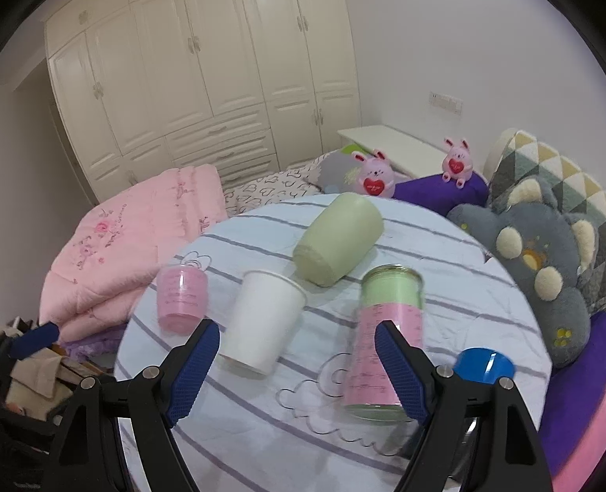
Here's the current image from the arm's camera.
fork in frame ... no
